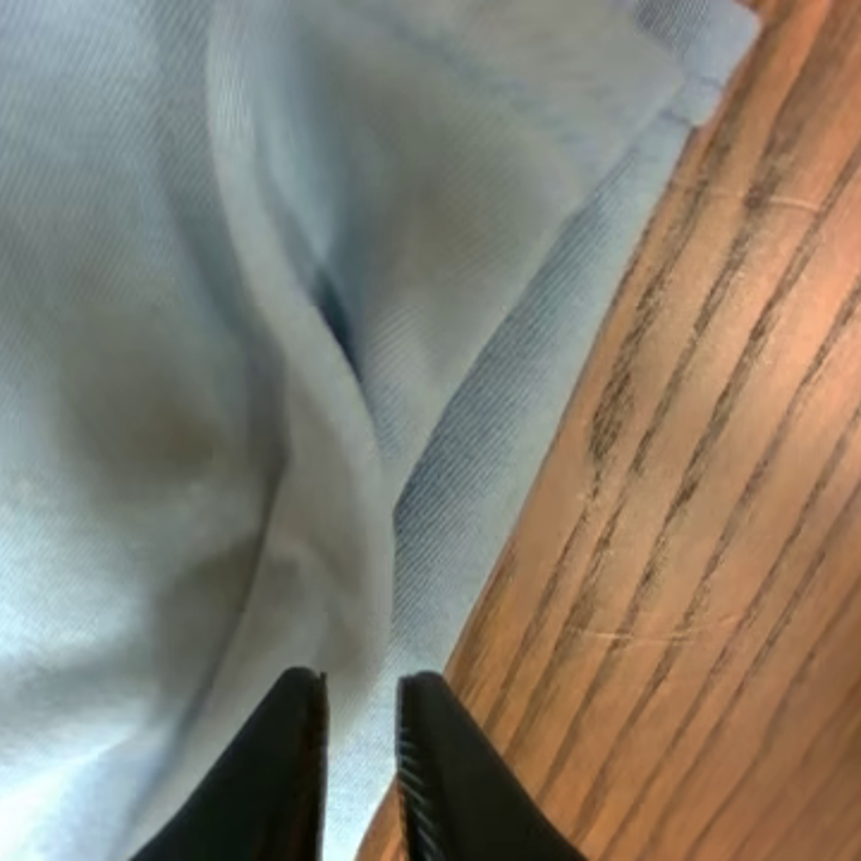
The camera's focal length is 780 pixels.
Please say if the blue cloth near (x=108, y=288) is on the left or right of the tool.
I'd say left.
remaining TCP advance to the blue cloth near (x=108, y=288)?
4.6 cm or so.
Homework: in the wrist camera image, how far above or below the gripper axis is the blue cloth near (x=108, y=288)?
Move 4.1 cm up.
